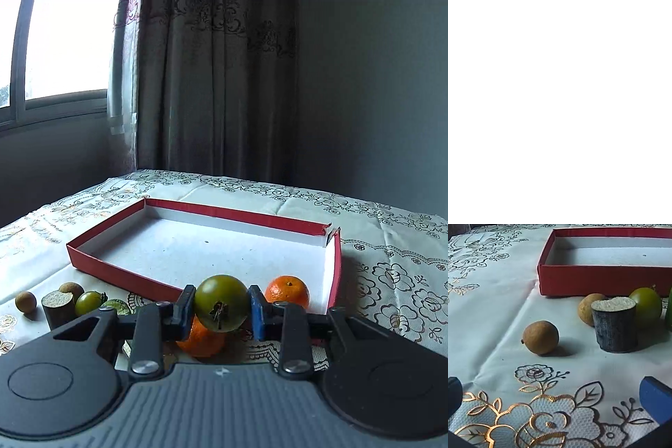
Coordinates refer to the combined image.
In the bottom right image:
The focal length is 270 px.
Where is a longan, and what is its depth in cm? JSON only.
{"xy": [541, 337], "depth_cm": 19.3}
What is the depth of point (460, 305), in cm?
28.5
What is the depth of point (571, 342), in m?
0.212
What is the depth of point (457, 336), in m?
0.230
